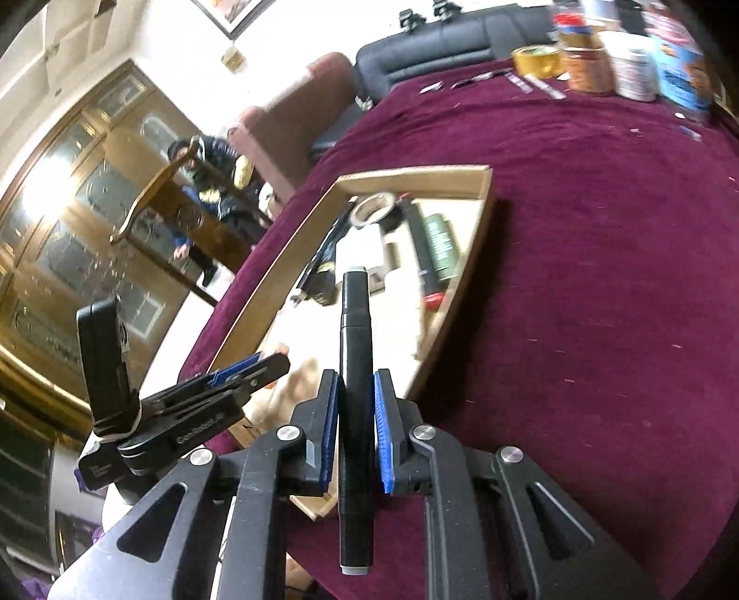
Query: Checking: how far is the black marker at (x=356, y=371) from my camera right now? I need it in millimetres. Roughly is fine.
Result: The camera is 115 mm from the black marker at (x=356, y=371).
Query: how far away is the point at (x=356, y=239) from the camera in this shot
I need it in millimetres. Roughly is fine.
Result: Roughly 261 mm.
Query: Please report the distance between the lens and the point at (x=459, y=190). I need it in millimetres. Roughly is fine.
Result: Close to 255 mm.
Query: Under 700 mm from the camera, the point at (x=449, y=66)? (yes/no)
Result: No
